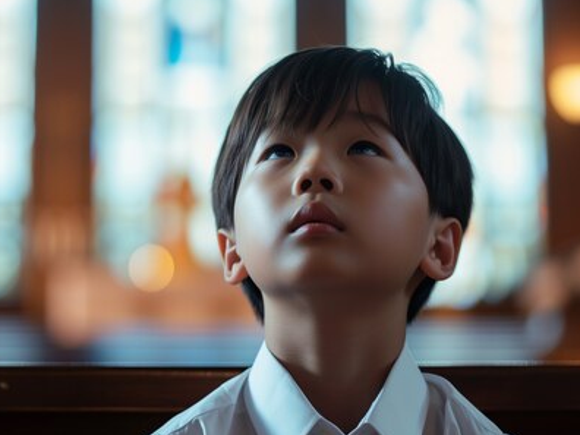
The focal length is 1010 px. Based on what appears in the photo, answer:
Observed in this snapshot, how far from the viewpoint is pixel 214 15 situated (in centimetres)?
591

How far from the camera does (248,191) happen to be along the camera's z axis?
75 centimetres

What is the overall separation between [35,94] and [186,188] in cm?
102

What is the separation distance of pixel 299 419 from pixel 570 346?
5208mm

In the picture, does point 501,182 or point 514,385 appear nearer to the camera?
point 514,385

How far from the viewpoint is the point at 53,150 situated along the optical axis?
5.64m

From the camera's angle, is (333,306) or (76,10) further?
(76,10)

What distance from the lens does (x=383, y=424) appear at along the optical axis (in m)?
0.71

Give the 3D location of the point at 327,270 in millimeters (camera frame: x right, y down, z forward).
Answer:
(26, 36, 701)

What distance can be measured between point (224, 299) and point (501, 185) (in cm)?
178

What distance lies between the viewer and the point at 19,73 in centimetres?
577

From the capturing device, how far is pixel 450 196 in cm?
83

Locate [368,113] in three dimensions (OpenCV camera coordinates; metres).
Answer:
(0.06, -0.08, 0.77)

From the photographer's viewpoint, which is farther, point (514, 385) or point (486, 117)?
point (486, 117)

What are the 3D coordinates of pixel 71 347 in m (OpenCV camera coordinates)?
(-1.19, 0.71, 5.44)

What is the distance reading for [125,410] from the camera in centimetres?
82

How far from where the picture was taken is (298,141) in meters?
0.76

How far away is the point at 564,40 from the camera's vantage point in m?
5.98

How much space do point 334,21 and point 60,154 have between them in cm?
173

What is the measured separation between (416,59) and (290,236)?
17.6 feet

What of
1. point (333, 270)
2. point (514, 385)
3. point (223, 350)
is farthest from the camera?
point (223, 350)

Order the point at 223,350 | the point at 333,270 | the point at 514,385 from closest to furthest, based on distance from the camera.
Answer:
1. the point at 333,270
2. the point at 514,385
3. the point at 223,350

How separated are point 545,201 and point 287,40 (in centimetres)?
176
